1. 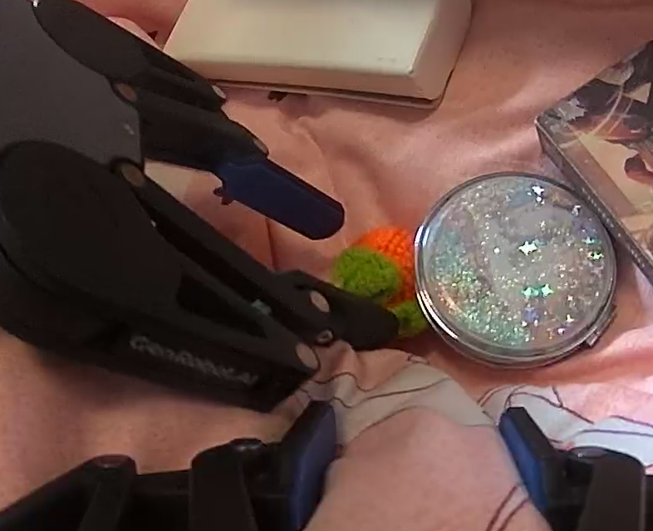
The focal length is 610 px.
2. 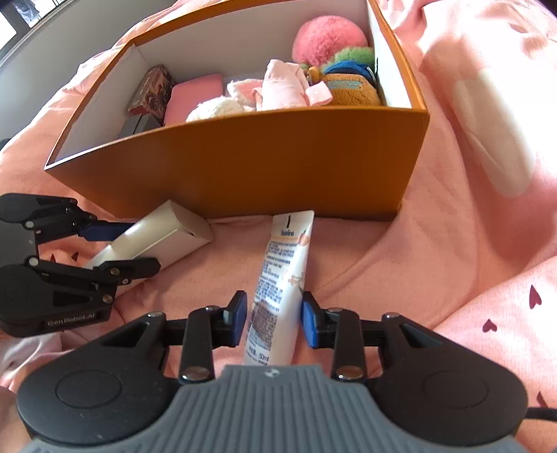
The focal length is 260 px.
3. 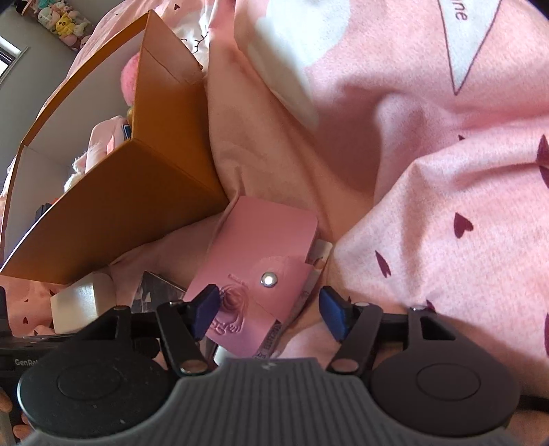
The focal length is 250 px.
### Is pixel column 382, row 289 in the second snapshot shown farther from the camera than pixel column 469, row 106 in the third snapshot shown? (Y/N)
Y.

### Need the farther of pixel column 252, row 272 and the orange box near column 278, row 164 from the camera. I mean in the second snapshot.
Pixel column 252, row 272.

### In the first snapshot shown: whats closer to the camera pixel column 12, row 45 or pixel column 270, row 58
Pixel column 12, row 45.

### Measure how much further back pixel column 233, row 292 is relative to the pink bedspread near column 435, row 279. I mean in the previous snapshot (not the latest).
4.3 centimetres.

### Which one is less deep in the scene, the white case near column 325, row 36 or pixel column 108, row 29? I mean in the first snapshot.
Pixel column 108, row 29.

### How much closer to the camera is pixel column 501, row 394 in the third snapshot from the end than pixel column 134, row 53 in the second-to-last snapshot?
4.6 centimetres.

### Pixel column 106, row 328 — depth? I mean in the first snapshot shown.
12.6 centimetres.

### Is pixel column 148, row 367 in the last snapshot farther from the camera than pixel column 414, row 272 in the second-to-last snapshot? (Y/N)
N.

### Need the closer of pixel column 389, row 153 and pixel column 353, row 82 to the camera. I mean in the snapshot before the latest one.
Pixel column 389, row 153.

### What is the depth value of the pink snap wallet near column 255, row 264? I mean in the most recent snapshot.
16.3 centimetres.

